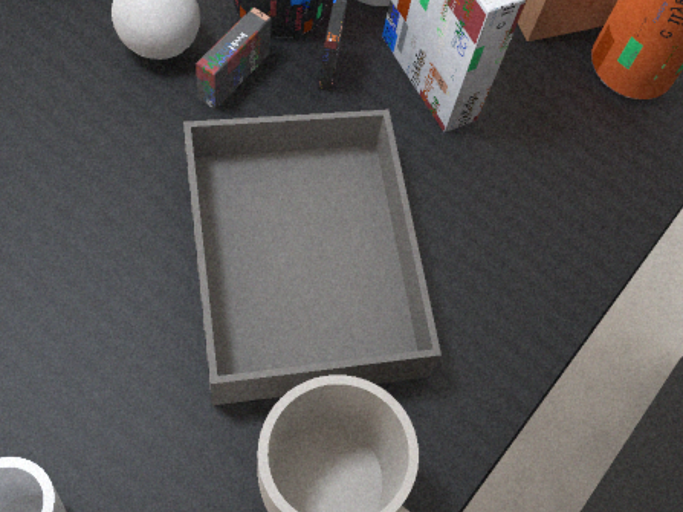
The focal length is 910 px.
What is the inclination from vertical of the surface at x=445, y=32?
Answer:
roughly 0°
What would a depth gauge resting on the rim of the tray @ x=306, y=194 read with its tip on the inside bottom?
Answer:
roughly 3.6cm
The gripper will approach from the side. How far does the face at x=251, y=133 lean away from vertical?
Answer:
roughly 0°
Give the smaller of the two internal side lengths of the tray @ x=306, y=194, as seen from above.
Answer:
roughly 12.2cm
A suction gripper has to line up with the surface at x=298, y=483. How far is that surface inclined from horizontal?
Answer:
roughly 0°
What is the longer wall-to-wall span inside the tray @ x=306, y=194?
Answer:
roughly 16.2cm
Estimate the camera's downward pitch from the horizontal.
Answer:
roughly 63°
